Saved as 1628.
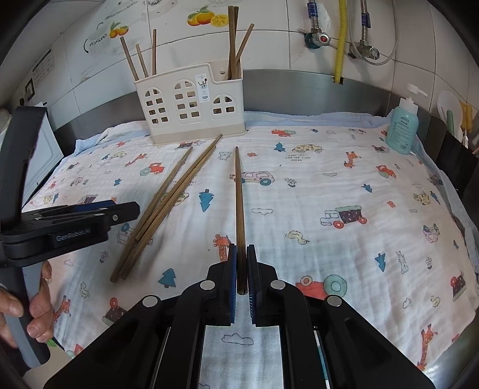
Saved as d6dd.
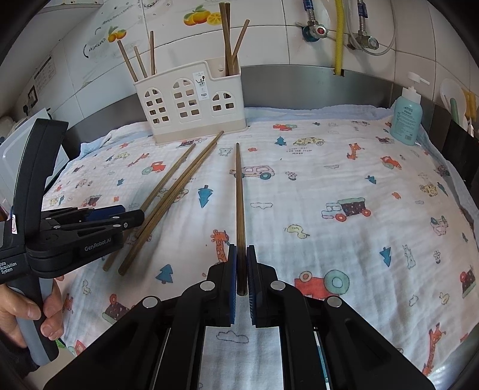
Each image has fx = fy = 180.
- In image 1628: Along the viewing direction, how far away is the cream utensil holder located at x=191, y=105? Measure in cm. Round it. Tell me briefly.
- Somewhere near 28 centimeters.
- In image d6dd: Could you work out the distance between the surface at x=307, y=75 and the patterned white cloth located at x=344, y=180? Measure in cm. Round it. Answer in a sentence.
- My estimate is 30 centimeters.
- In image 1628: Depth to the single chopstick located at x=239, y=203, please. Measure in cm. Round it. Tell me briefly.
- About 17 centimeters from the camera.
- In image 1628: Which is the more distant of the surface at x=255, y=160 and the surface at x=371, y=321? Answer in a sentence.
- I'd go with the surface at x=255, y=160.
